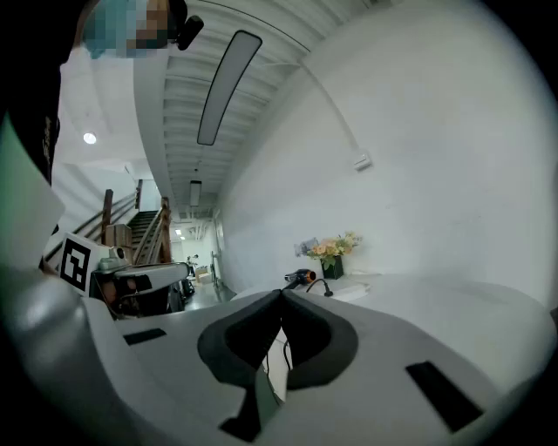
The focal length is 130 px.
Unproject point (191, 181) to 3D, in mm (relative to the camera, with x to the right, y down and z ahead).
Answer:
(-1740, -844, 2201)

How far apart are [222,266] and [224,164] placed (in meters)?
2.787

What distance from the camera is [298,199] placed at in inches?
40.37

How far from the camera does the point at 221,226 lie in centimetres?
332.6

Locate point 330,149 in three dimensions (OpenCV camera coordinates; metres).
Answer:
(0.318, -0.494, 0.761)

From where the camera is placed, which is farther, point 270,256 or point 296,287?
point 270,256

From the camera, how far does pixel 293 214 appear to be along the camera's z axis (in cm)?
108.0

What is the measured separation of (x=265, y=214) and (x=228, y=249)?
1.823m

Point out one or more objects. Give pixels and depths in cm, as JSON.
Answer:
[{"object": "hair dryer", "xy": [300, 277], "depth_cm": 69.6}]

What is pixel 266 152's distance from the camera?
1.381 meters

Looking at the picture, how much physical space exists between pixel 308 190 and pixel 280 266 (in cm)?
77.9

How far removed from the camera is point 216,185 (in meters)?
3.193

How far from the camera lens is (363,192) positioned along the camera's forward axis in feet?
2.065

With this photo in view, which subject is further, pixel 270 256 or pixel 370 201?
pixel 270 256

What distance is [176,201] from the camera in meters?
3.338

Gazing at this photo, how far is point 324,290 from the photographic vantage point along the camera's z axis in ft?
1.906

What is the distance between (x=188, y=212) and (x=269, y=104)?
4273 mm

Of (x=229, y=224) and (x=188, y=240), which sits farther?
(x=188, y=240)
